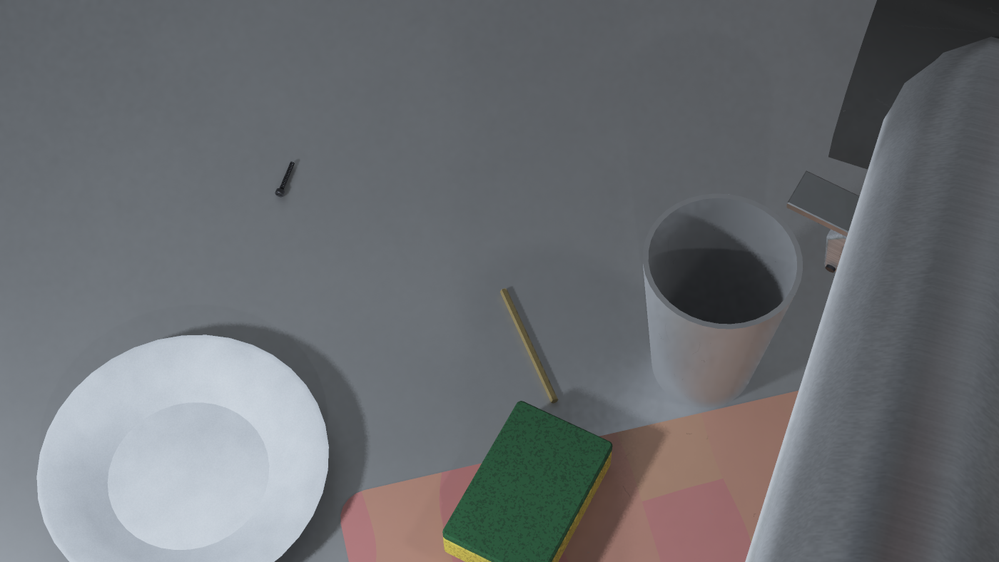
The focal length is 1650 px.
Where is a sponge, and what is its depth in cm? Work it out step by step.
Position in the image: (528, 491)
Endpoints: (478, 470), (578, 524)
Size in pixels = √((578 - 478)² + (524 - 470)²) = 114 px
Real size ≈ 6.2 cm
Depth = focal length × real size / size in pixels = 1650 × 6.2 / 114 = 89.7 cm
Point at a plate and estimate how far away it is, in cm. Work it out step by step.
Position in the image: (183, 456)
Endpoints: (41, 448), (328, 448)
Size in pixels = 328 - 41 = 287 px
Real size ≈ 16.0 cm
Depth = focal length × real size / size in pixels = 1650 × 16.0 / 287 = 92.0 cm
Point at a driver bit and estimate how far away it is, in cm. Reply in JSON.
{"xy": [529, 346], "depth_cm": 96.9}
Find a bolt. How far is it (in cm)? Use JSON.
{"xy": [283, 183], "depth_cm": 103.1}
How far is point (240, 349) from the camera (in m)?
0.952
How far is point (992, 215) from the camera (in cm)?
43.2
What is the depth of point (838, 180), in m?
1.033
